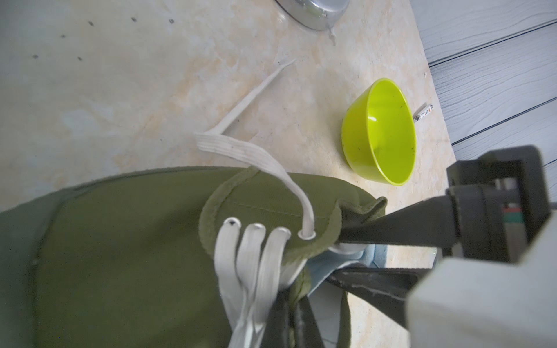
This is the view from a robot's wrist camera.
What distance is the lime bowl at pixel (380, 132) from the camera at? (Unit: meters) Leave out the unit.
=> 0.258
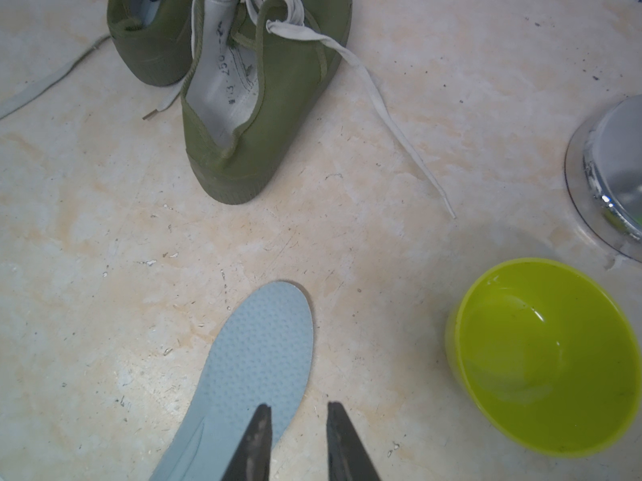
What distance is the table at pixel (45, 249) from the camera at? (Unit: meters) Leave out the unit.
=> 0.231
